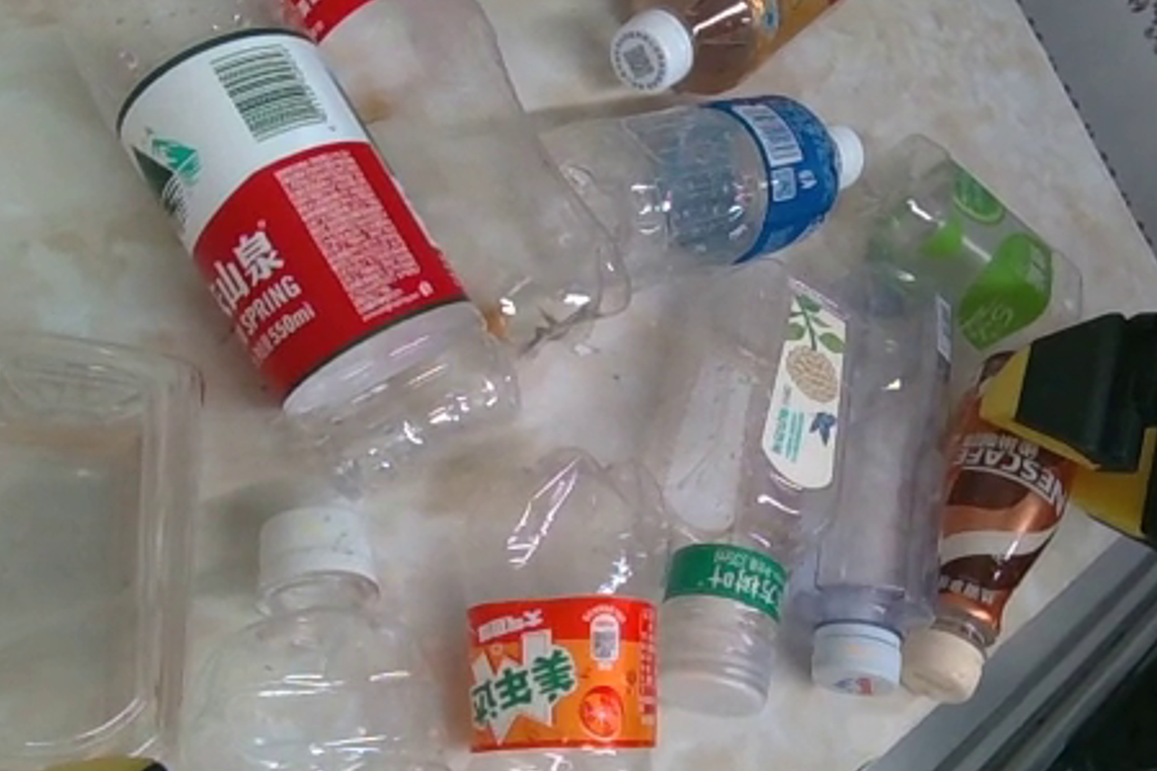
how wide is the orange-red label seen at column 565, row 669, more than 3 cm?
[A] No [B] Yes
B
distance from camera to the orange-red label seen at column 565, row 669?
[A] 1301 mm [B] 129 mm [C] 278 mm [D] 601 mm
C
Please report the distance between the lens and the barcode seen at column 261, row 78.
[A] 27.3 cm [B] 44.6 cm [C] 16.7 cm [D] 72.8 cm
A
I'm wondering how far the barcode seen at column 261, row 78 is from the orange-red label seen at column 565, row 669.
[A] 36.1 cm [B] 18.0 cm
B
